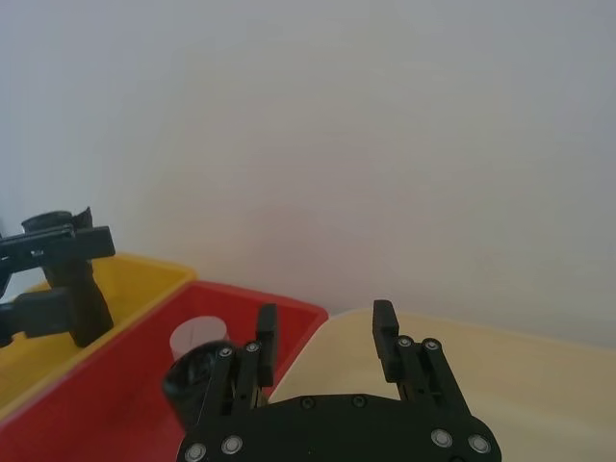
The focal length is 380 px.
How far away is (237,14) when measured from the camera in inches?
13.48

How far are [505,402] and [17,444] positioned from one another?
0.37m

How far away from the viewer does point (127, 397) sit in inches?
14.05

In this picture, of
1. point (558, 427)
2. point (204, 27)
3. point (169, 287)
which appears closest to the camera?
point (558, 427)

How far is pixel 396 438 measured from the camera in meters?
0.10

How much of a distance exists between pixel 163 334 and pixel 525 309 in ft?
1.16

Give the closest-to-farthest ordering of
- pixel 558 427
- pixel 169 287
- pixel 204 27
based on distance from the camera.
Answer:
pixel 558 427 → pixel 204 27 → pixel 169 287

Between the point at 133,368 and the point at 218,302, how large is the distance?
102 mm

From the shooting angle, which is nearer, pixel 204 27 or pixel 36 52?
pixel 204 27

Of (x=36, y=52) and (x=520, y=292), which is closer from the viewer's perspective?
(x=520, y=292)

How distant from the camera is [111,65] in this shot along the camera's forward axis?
42.7cm

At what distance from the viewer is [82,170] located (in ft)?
1.72

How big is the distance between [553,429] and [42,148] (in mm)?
674

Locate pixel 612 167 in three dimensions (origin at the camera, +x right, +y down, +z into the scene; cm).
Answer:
(22.8, -4.7, 27.7)

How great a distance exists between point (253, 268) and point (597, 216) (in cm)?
33.9

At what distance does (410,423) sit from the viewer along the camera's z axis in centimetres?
10.4

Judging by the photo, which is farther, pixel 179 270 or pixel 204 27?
pixel 179 270

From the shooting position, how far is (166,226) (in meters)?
0.50

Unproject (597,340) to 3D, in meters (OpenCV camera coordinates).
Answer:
(0.259, 0.096, 0.332)

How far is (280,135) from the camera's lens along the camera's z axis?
364 millimetres

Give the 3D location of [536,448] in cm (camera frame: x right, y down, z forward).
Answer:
(17.0, 15.8, 27.4)

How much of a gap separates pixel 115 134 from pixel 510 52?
431 millimetres

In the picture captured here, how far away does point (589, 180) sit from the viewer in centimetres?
28.6
